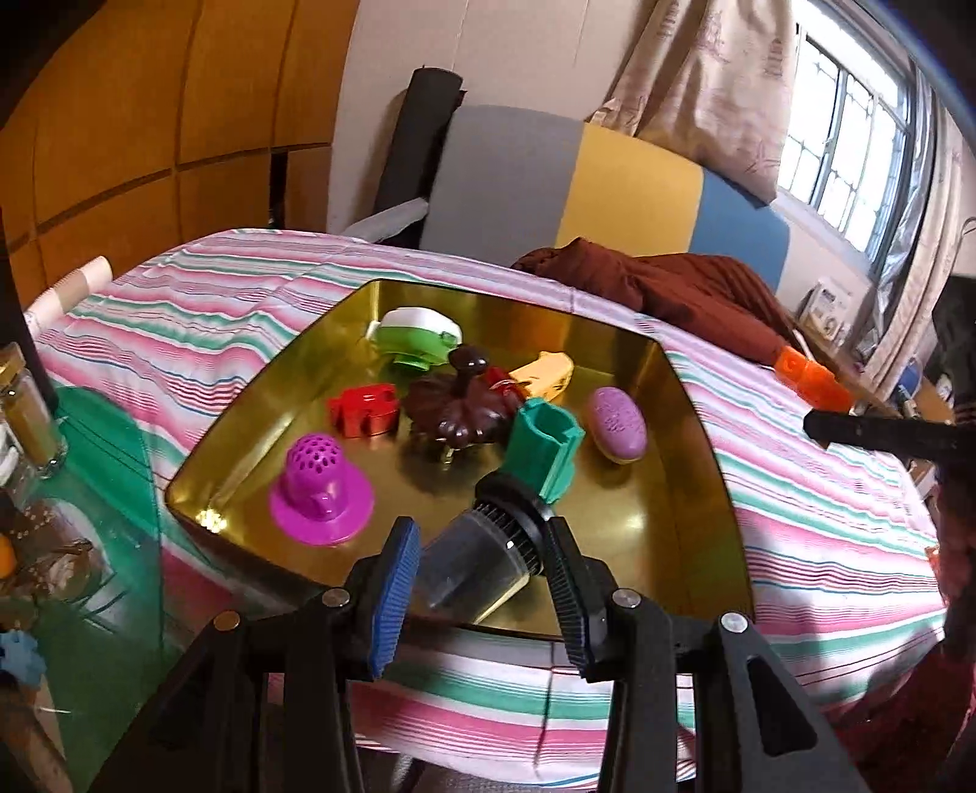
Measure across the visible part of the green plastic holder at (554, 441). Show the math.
Physical span ~ 3.4 cm
Edge pixels: (509, 440), (573, 459)
Span in pixels = sqrt((573 - 509)**2 + (459 - 440)**2) = 67 px
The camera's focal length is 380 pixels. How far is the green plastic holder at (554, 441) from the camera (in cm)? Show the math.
Depth = focal length * physical span / span in pixels = 380 * 3.4 / 67 = 19.3 cm
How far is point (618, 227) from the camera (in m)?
0.861
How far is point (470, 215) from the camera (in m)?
0.909
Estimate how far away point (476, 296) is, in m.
0.311
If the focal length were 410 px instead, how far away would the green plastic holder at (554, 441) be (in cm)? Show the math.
Depth = focal length * physical span / span in pixels = 410 * 3.4 / 67 = 20.8 cm
